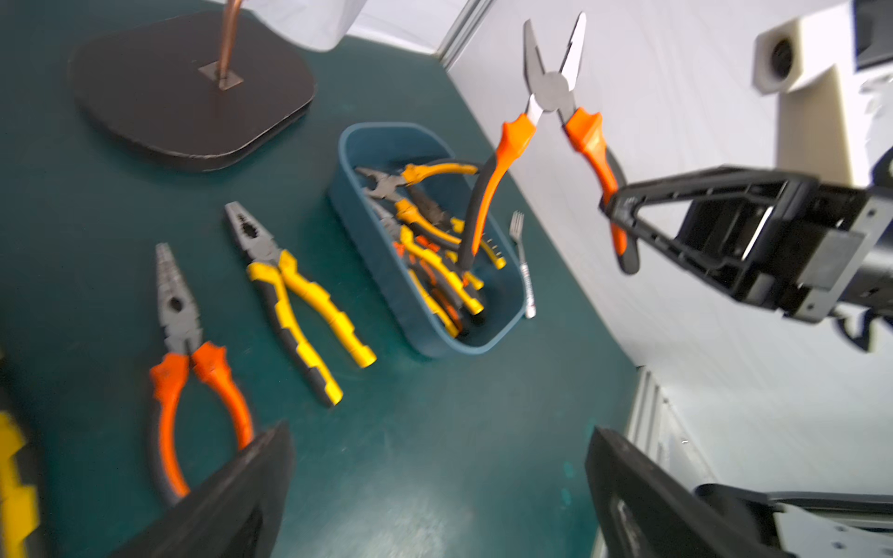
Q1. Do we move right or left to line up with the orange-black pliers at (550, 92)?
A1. right

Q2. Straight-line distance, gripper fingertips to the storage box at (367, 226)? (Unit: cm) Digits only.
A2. 23.0

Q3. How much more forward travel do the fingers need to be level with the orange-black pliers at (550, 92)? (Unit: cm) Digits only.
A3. 14.7

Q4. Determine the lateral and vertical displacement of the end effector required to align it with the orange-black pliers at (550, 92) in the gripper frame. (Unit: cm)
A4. right: 6.5, up: 9.2

